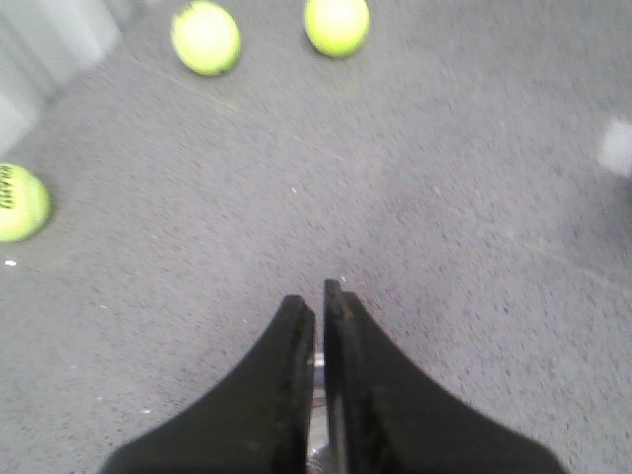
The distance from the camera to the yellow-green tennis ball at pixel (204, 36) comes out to 48.3 cm.
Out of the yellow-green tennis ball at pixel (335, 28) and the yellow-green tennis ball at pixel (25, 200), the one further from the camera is the yellow-green tennis ball at pixel (335, 28).
